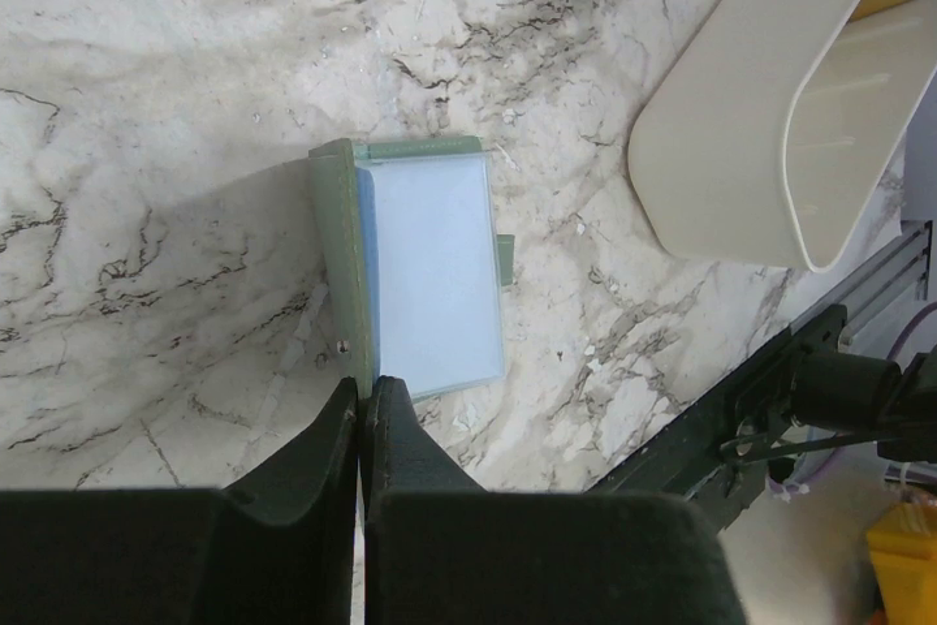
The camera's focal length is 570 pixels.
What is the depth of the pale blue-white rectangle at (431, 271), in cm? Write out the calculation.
True size ≈ 8.9 cm
Edges: (420, 157), (444, 389)
Size in pixels = sqrt((444 - 420)^2 + (389 - 157)^2) = 233 px
Depth = focal length * true size / size in pixels = 570 * 8.9 / 233 = 21.8 cm
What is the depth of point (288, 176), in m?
0.20
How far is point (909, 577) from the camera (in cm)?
62.4
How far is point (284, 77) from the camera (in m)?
0.19
